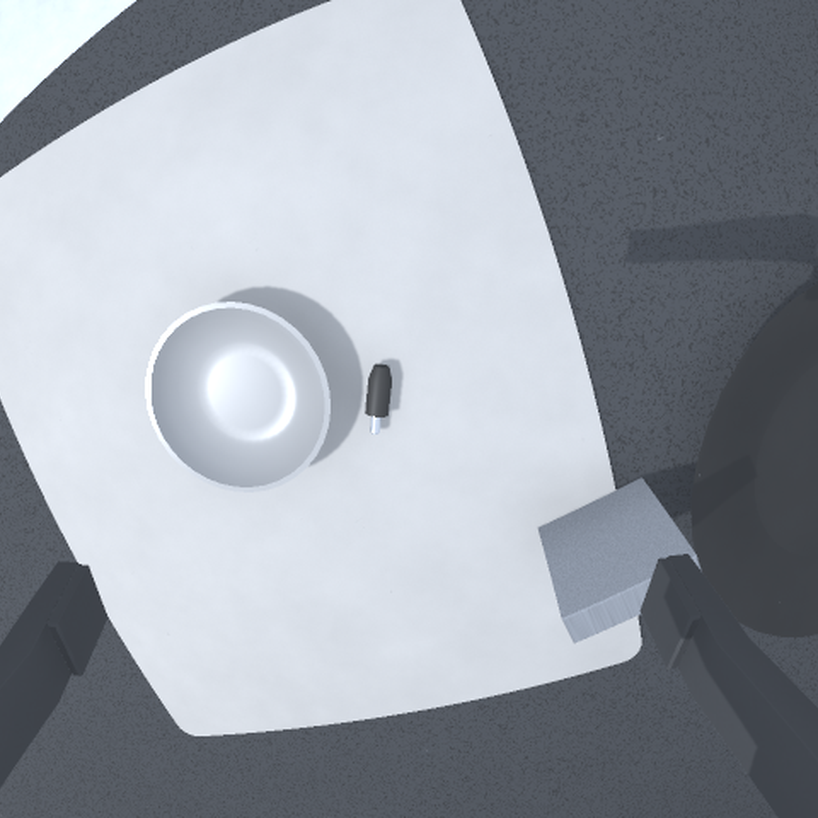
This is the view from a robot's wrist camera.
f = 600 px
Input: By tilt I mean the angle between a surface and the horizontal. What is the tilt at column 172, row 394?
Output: Approx. 42°
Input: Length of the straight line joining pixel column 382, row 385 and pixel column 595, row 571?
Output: Approx. 5.5 in
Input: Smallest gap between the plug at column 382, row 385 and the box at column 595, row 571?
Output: Approx. 4.2 in
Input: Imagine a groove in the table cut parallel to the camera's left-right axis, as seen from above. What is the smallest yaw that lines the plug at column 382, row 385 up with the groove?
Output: Approx. 83°
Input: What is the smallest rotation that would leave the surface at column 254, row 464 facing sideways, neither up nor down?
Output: Approx. 49°
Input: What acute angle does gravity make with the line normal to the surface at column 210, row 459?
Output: Approx. 45°
